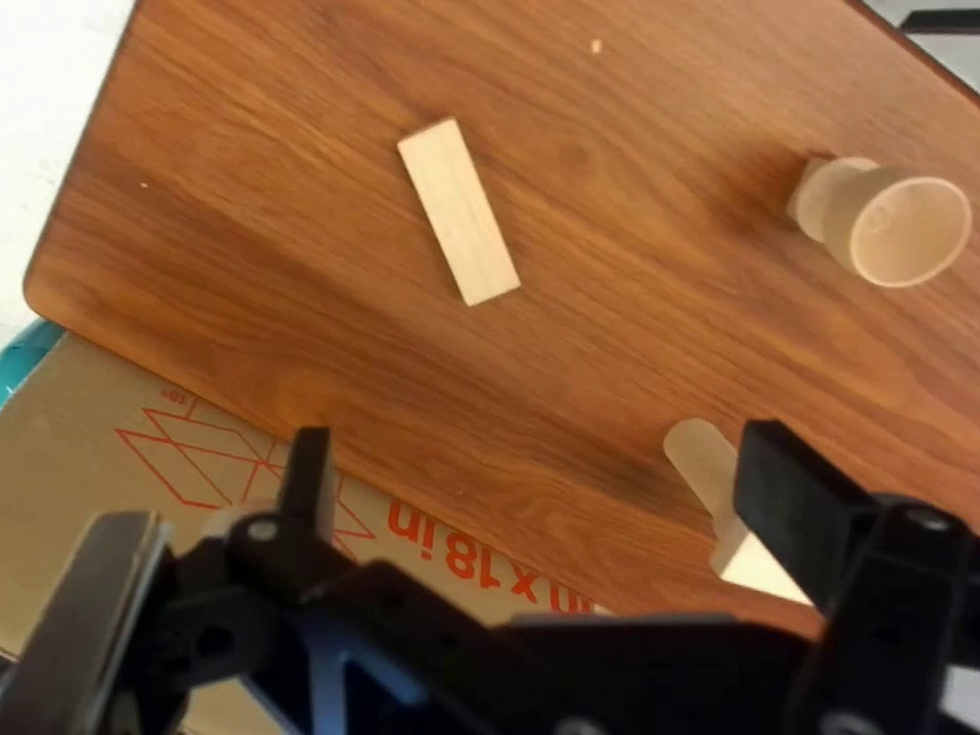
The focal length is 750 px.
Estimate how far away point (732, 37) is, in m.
0.342
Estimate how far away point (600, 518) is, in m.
0.458
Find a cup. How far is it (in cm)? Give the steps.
Pixel: (889, 217)
Opposite edges: (863, 276), (893, 167)
Size in the image = sqrt((893 - 863)^2 + (276 - 167)^2) = 113 px
Physical size: about 4.5 cm
Depth = focal length * physical size / size in the image = 750 * 4.5 / 113 = 29.9 cm
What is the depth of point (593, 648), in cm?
9.2
